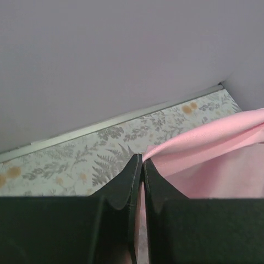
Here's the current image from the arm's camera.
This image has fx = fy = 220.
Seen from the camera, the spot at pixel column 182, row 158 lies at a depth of 162 mm.
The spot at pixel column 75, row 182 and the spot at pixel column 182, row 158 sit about 442 mm from each other.
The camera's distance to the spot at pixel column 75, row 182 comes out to 551 mm.
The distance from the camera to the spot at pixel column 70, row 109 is 542 mm.
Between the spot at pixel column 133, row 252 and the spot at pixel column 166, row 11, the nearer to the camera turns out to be the spot at pixel column 133, row 252.
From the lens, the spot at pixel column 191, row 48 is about 572 mm away.
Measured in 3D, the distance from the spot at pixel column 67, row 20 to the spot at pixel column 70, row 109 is 242 mm.
